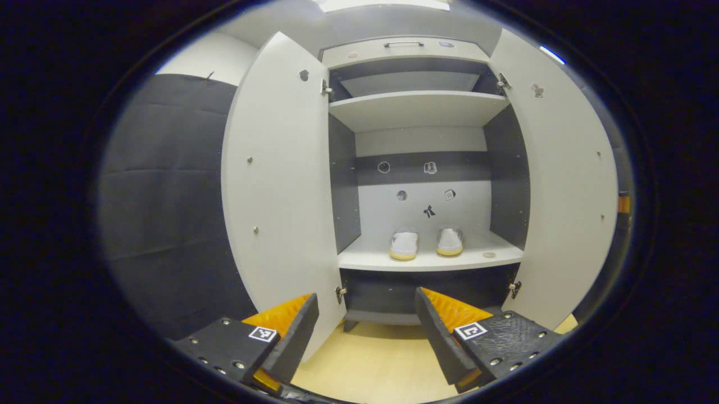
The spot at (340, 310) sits 43cm from the camera.
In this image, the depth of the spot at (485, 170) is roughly 55cm.
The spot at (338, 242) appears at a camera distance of 51cm.
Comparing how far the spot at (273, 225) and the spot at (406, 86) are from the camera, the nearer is the spot at (273, 225).
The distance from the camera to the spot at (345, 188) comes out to 57cm.
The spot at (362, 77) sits 50cm from the camera.
